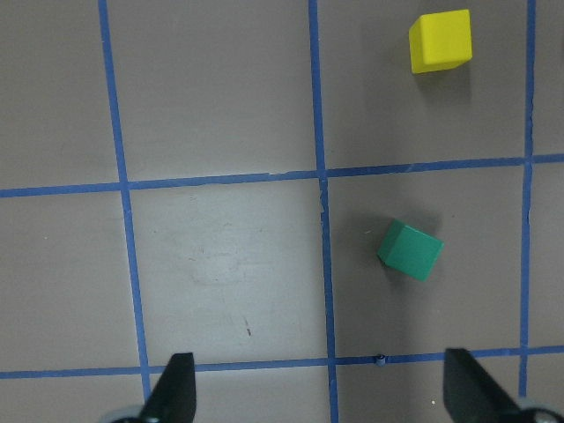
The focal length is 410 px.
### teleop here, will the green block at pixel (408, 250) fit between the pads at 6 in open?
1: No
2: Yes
2: Yes

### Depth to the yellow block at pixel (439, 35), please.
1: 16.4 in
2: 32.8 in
1: 16.4 in

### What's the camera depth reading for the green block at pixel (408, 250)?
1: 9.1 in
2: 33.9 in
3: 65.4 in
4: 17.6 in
4: 17.6 in

